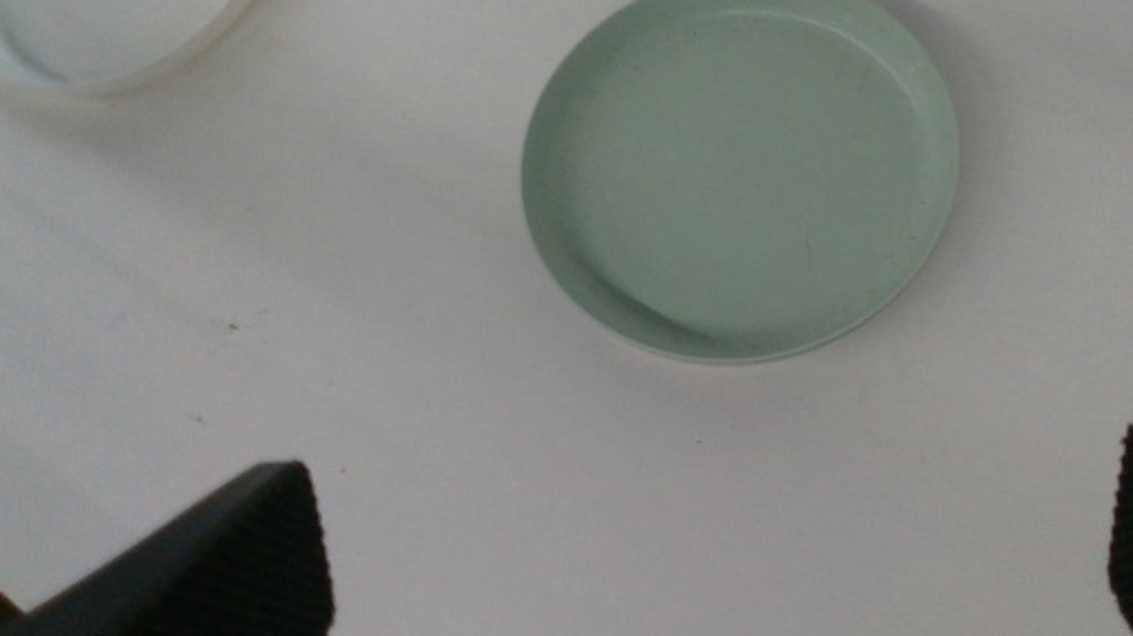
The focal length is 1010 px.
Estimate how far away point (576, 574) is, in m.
0.388
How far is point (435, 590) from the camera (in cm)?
39.3
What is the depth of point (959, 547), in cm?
37.4
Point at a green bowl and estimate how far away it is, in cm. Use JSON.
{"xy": [742, 162], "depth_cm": 43.9}
